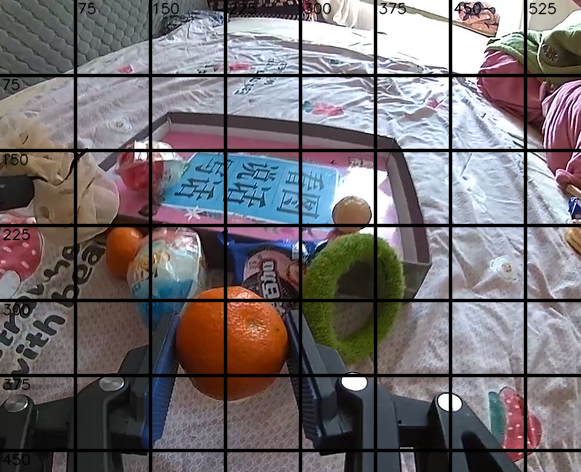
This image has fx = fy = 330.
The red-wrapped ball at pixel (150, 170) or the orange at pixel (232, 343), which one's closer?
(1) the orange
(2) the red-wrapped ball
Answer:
1
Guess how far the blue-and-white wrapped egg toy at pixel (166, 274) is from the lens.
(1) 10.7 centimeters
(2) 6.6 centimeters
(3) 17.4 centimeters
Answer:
3
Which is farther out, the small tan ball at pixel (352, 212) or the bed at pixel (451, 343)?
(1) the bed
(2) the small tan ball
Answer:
2
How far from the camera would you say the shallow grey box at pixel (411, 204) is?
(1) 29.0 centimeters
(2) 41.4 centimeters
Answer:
1
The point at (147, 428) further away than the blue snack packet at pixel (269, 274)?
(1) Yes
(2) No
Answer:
2
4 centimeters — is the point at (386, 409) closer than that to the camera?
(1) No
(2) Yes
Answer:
1
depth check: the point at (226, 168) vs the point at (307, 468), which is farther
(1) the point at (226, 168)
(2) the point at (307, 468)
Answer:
1
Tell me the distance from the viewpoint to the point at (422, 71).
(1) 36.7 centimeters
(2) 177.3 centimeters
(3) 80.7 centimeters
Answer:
3
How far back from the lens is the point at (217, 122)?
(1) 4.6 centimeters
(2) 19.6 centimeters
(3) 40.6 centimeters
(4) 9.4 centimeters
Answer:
3
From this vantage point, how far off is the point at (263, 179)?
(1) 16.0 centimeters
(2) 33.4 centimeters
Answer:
2
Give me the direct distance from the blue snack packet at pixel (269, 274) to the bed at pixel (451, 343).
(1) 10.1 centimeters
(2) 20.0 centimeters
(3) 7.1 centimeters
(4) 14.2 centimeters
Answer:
4
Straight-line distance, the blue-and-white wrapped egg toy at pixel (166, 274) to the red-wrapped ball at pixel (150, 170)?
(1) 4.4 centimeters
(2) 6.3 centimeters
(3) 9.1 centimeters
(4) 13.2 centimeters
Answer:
4
